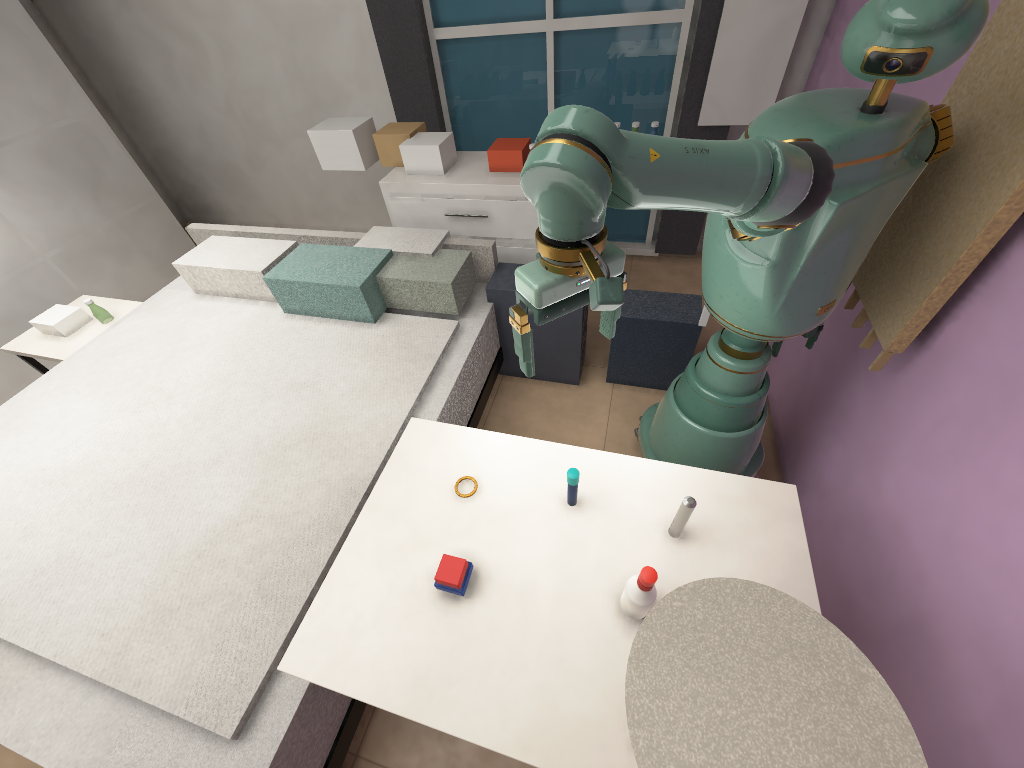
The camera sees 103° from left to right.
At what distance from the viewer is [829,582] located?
1292 mm

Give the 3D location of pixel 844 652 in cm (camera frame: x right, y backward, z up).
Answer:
(28.9, -35.4, -23.4)

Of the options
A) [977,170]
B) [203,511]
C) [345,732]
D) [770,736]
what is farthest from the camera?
[203,511]

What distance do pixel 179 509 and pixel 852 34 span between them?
1.964 metres

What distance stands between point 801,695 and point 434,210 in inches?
88.58

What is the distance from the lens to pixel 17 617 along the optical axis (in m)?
1.107

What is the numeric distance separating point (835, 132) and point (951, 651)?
1.053 meters

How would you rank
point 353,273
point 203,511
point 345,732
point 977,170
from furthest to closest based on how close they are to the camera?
point 353,273
point 203,511
point 345,732
point 977,170

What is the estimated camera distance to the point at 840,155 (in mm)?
700

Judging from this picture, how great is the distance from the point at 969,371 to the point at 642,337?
3.592ft

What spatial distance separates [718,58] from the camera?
2.032m

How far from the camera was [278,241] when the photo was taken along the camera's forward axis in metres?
2.077

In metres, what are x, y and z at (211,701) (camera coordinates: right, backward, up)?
(-0.695, -0.940, -0.734)

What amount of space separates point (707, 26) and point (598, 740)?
2780 mm

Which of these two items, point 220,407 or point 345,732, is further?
point 220,407

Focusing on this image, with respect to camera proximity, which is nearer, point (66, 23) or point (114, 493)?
point (114, 493)

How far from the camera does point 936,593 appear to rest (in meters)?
0.894

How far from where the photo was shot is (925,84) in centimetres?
117.8

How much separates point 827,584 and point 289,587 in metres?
1.626

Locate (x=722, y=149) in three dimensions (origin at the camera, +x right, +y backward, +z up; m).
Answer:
(0.191, -0.369, 0.213)

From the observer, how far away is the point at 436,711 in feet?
2.272

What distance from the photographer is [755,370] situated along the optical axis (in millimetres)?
1162

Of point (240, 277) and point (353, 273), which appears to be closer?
point (353, 273)
